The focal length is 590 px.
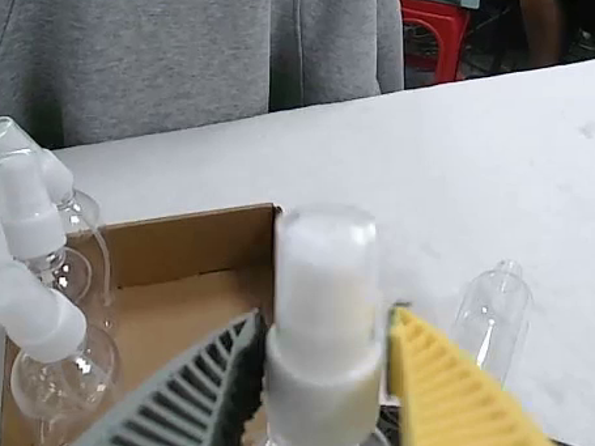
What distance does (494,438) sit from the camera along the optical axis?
0.285 feet

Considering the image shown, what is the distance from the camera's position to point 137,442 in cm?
8.6

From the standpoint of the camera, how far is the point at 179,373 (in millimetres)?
101

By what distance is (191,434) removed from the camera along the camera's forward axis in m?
0.090

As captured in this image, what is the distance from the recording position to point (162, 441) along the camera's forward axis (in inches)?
3.45

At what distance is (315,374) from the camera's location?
0.383 ft

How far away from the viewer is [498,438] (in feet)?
0.285

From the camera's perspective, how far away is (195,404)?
0.095 m
